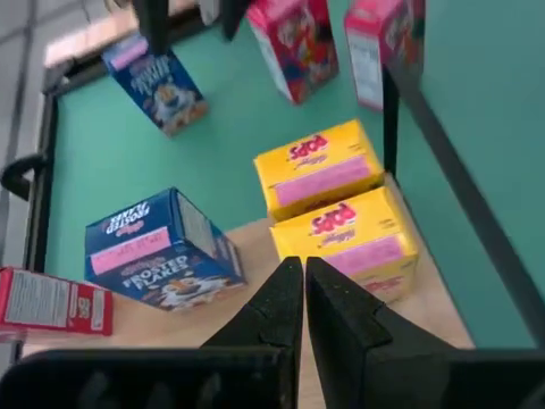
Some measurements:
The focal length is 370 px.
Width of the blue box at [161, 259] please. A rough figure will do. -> 10 centimetres
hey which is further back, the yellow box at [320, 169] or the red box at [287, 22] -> The red box
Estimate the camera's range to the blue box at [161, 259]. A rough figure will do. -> 24 centimetres
